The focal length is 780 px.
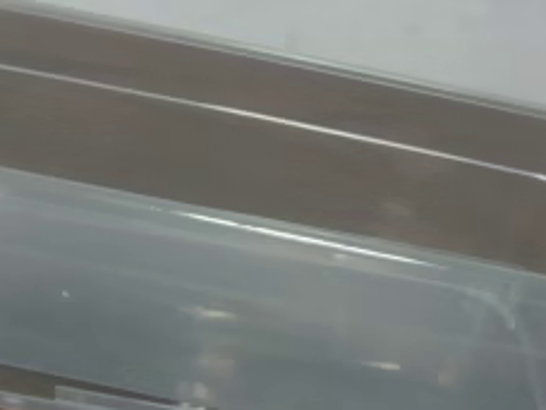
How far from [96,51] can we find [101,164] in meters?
0.06

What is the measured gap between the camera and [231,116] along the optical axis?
14.27 inches

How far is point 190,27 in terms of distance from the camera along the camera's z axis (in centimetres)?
63.2

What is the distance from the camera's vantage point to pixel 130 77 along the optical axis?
14.19 inches

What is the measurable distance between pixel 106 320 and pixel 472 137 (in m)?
0.18

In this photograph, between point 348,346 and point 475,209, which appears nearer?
point 348,346

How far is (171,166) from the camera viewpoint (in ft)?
1.26

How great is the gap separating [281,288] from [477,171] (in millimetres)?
142

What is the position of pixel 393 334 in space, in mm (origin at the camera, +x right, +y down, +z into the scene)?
(43, 46, 277)

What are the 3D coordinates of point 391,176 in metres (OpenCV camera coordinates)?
(0.058, -0.014, 0.376)

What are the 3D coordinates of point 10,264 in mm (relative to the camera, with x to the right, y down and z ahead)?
(-95, 21, 284)

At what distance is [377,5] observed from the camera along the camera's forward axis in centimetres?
60.1

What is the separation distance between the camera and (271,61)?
350 millimetres

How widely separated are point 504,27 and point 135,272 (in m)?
0.42

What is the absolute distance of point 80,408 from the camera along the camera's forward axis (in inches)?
11.96

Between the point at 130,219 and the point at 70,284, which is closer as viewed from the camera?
the point at 130,219

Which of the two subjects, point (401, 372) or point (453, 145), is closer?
point (401, 372)

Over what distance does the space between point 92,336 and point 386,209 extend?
162 millimetres

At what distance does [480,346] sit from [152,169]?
18.6cm

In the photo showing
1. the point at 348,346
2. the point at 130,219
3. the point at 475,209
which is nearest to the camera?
the point at 130,219

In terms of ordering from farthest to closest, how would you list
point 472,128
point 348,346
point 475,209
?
point 475,209, point 472,128, point 348,346

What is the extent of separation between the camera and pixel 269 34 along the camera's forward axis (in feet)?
2.05

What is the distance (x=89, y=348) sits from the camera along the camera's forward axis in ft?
0.99
